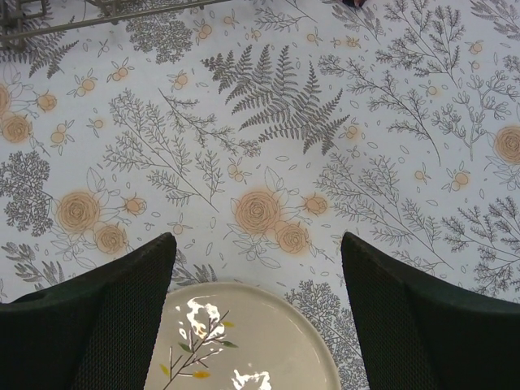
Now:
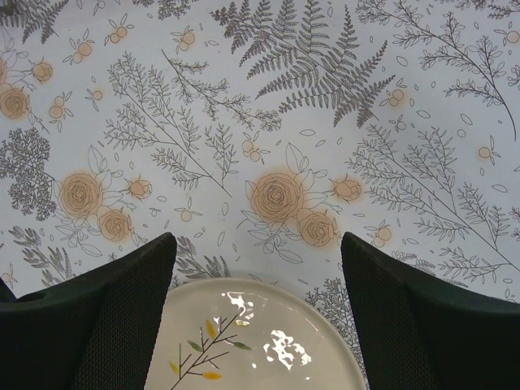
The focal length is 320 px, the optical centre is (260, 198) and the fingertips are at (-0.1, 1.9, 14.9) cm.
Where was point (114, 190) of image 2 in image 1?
[111, 207]
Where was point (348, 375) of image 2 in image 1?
[324, 367]
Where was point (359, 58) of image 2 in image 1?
[321, 101]
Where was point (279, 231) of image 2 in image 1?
[260, 240]
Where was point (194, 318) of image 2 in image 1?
[184, 321]
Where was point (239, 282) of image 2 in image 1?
[227, 285]
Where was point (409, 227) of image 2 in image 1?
[366, 234]
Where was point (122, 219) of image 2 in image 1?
[117, 233]
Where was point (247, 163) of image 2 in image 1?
[232, 183]
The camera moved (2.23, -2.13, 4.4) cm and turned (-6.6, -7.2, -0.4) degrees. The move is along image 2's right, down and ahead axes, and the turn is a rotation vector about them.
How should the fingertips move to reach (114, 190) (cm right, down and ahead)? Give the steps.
Match in image 1: (111, 207)
Lens distortion: small
With the camera's turn undone = (111, 207) rotated by (6.6, 7.2, 0.4) degrees = (157, 170)
Parallax in x = 157 - 114 = 43 px
Pixels from centre = 157 - 260 = -103 px
Depth = (focal length × move right - pixels from centre × move ahead) / parallax = (320 × 2.23 - (-103) × 4.4) / 43 = (713.6 - (-453.2)) / 43 = 1166.8 / 43 = 27.1 cm
Right of the camera = (x - centre x) × depth / focal length = (114 - 260) × 27.1 / 320 = -12.4 cm
Down from the camera = (y - centre y) × depth / focal length = (190 - 198) × 27.1 / 320 = -0.7 cm
From the fingertips = (right, down, depth) - fingertips = (-12.4, -0.7, 27.1) - (-0.1, 1.9, 14.9) = (-12.3, -2.6, 12.2) cm
Between the fingers? no
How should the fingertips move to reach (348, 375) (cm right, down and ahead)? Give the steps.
Match in image 1: (324, 367)
Lens distortion: small
With the camera's turn undone = (324, 367) rotated by (6.6, 7.2, 0.4) degrees = (362, 327)
Parallax in y = 327 - 375 = -48 px
Pixels from centre = 327 - 198 = 129 px
Depth = (focal length × move down - pixels from centre × move ahead) / parallax = (320 × (-2.13) - 129 × 4.4) / (-48) = (-681.6 - 567.6) / (-48) = -1249.2 / (-48) = 26.0 cm
Right of the camera ≈ 7.3 cm
Down from the camera ≈ 14.5 cm
From the fingertips = (right, down, depth) - fingertips = (7.3, 14.5, 26.0) - (-0.1, 1.9, 14.9) = (7.4, 12.6, 11.1) cm
Between the fingers? no
